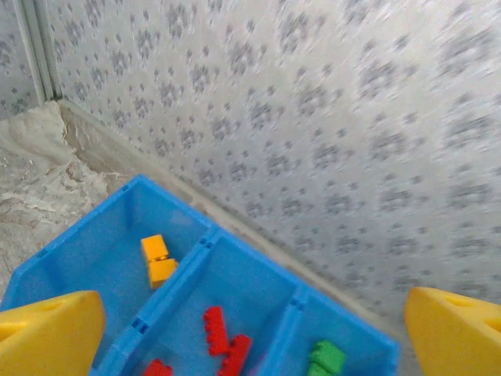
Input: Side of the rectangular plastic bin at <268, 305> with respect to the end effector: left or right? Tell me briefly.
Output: Right, as far as I can tell.
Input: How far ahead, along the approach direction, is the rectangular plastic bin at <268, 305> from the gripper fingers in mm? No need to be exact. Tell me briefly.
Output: Estimated 294 millimetres.
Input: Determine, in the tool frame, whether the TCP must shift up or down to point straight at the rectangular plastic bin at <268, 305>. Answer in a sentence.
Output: It's down.
